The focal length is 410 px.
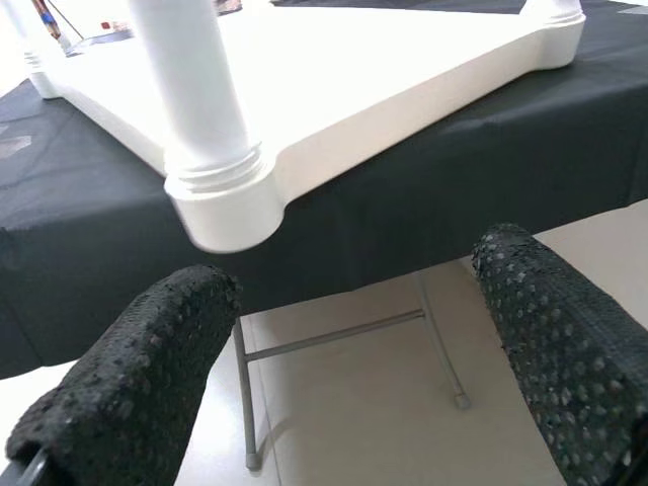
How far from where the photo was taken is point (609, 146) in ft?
0.974

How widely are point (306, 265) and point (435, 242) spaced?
0.094 meters

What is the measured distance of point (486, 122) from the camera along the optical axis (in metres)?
0.279

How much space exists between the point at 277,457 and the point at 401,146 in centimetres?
77.0

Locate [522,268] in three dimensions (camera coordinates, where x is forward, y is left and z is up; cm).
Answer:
(8.2, -3.9, -0.6)

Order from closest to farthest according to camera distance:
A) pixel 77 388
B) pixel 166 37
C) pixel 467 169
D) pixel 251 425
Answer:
pixel 77 388 < pixel 166 37 < pixel 467 169 < pixel 251 425

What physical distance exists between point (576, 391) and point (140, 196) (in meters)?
0.268

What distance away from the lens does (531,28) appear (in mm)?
320

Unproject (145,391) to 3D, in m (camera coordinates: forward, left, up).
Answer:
(0.061, 0.027, -0.023)

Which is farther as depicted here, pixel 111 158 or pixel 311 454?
pixel 311 454

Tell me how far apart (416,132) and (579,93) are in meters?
0.123

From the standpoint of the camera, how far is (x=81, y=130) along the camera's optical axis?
414 millimetres

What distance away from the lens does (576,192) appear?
11.98 inches

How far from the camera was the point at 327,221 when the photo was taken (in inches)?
10.89

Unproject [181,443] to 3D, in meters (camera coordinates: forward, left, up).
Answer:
(0.072, 0.026, -0.036)

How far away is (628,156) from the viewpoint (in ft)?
0.992

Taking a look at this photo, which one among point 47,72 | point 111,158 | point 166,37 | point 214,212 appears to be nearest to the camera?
point 166,37

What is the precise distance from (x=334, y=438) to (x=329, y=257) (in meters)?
0.690

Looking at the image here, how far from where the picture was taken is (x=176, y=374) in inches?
2.74

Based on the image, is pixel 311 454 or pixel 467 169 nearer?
pixel 467 169

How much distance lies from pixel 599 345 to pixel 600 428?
0.012m

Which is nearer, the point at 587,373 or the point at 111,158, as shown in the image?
the point at 587,373

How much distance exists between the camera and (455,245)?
29.9cm
